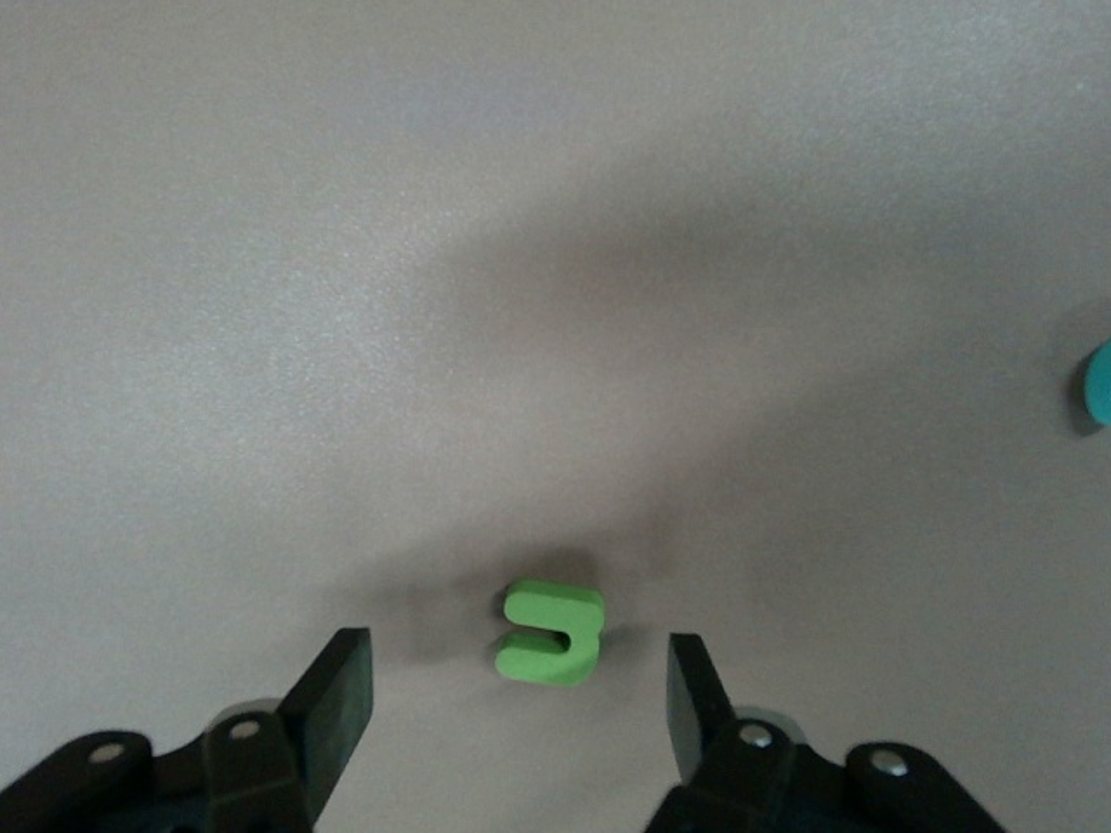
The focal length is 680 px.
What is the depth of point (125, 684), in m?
0.172
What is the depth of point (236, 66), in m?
0.144
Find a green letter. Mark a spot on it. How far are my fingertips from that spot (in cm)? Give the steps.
Where the fingertips would meet: at (518, 678), depth ~ 16.4 cm
Green letter: at (552, 632), depth ~ 16.7 cm
Ahead = object depth - fingertip depth = 16.7 - 16.4 = 0.3 cm
Right of the fingertips ~ 0.8 cm
Down from the fingertips ~ -1.0 cm
Total distance = sqrt(ahead**2 + right**2 + down**2) = sqrt(0.3**2 + 0.8**2 + (-1.0)**2) = 1.3 cm
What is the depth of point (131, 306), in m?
0.154
